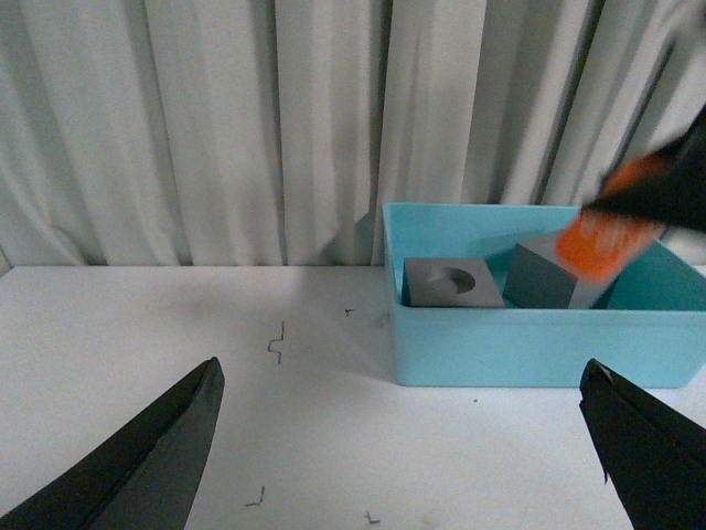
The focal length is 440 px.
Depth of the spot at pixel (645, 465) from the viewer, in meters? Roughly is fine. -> 0.08 m
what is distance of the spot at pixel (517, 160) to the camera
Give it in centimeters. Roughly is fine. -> 55 cm
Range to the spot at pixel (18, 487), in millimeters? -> 349 mm
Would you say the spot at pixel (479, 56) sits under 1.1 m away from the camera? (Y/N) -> Y
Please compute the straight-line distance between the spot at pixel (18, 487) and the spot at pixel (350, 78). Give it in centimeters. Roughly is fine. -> 49 cm
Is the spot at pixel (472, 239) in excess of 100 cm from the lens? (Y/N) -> N
